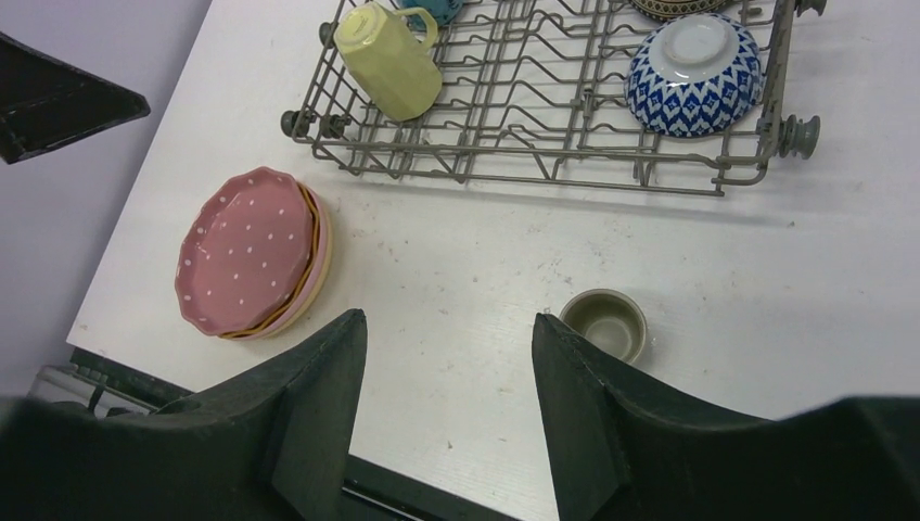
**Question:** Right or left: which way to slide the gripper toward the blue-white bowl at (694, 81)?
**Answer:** right

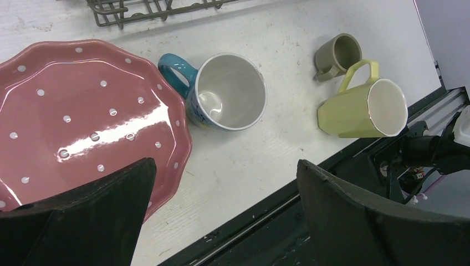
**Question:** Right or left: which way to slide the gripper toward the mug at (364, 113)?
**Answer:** right

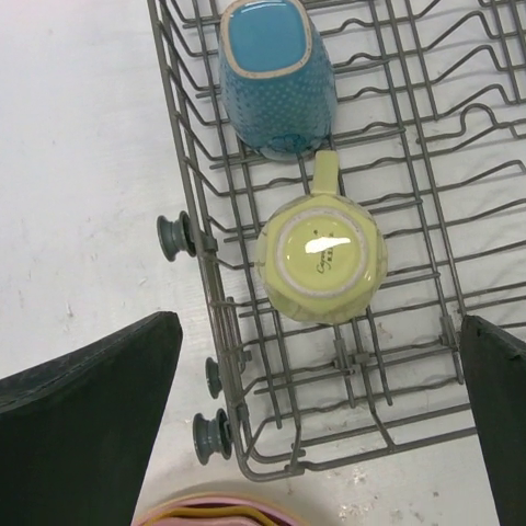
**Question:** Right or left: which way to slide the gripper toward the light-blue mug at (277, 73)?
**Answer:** left

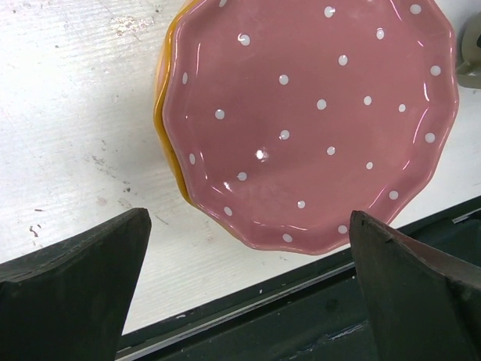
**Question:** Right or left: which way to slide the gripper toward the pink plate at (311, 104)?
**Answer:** right

